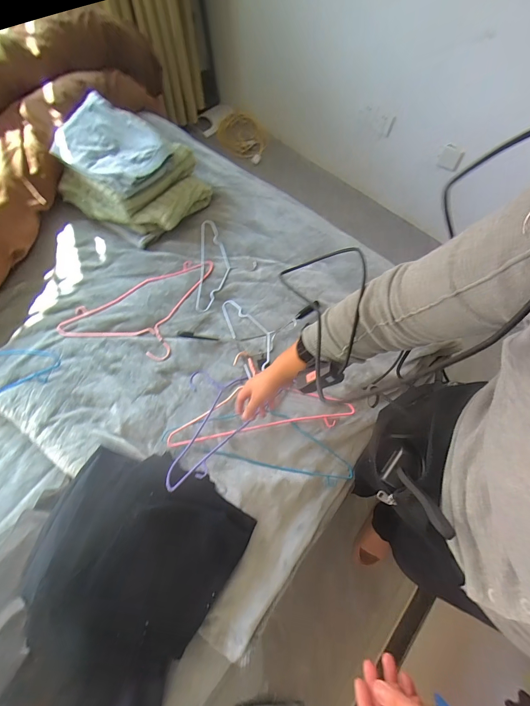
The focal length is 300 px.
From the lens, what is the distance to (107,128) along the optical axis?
2.670 ft

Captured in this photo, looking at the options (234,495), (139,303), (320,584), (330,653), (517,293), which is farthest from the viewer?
(320,584)

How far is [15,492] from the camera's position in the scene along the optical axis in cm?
72.3

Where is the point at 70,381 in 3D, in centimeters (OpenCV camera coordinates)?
(-46.7, 6.7, 73.1)

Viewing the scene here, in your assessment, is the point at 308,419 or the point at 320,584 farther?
the point at 320,584

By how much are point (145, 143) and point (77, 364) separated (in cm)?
61.1

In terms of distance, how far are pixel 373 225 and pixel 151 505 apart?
5.097 feet

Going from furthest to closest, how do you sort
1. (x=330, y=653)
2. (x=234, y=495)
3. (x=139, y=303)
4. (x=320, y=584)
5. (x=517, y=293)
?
1. (x=320, y=584)
2. (x=330, y=653)
3. (x=139, y=303)
4. (x=234, y=495)
5. (x=517, y=293)

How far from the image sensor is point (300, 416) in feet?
2.357

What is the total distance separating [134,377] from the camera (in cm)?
76.6

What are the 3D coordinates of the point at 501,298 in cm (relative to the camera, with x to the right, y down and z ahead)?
(17.4, -4.0, 22.1)

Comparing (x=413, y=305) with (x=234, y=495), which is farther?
(x=234, y=495)

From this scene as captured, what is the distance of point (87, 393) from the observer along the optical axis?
2.412ft

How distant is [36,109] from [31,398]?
77.2 centimetres

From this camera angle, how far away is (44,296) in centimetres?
81.8

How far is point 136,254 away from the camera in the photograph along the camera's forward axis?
0.857m

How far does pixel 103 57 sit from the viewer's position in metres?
1.068

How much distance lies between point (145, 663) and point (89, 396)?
1.767ft

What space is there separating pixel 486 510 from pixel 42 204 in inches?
45.25

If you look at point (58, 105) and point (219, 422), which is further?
point (58, 105)

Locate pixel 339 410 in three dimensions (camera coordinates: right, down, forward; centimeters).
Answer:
(17.8, 13.8, 72.7)

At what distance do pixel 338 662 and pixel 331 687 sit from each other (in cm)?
7.6

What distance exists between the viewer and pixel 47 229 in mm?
882
